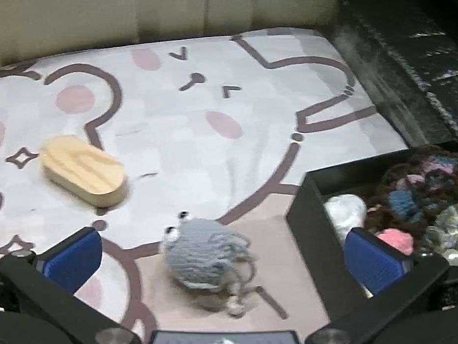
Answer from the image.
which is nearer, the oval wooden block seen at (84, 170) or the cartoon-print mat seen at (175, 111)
oval wooden block
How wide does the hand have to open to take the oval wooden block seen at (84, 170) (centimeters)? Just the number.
4.8
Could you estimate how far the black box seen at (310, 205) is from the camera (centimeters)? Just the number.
28.0
